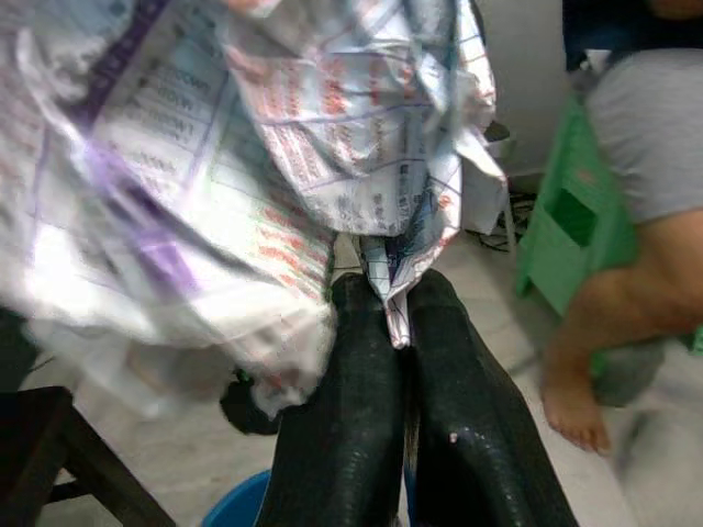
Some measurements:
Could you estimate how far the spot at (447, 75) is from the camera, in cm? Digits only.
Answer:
7.2
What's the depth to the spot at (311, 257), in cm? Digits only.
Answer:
7.7
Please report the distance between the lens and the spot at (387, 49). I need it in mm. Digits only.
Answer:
74
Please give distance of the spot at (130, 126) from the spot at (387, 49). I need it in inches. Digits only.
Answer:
1.8
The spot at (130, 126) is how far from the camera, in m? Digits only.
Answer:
0.075
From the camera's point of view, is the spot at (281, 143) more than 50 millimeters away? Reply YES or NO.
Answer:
YES
